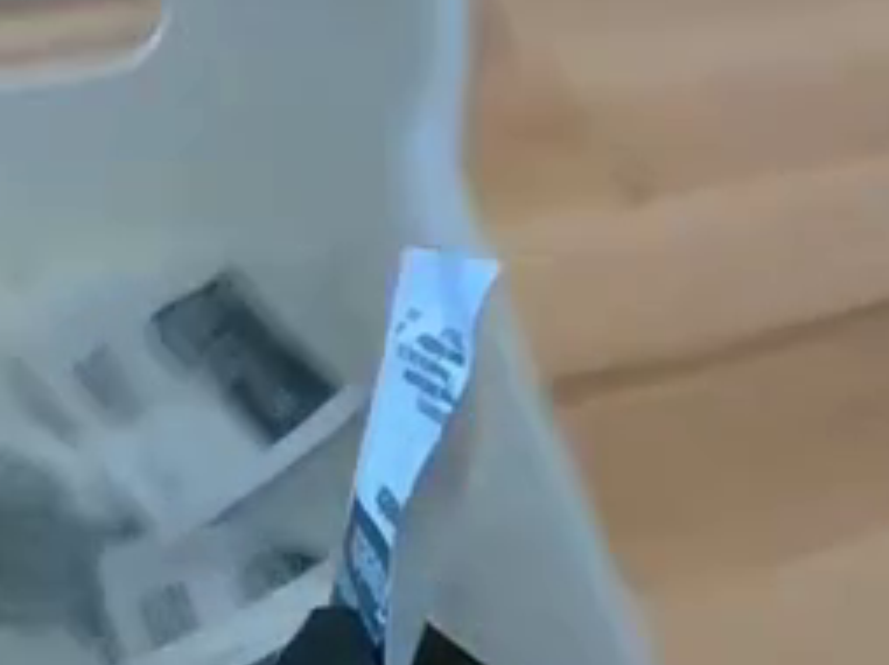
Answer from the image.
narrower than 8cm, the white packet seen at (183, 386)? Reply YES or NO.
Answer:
YES.
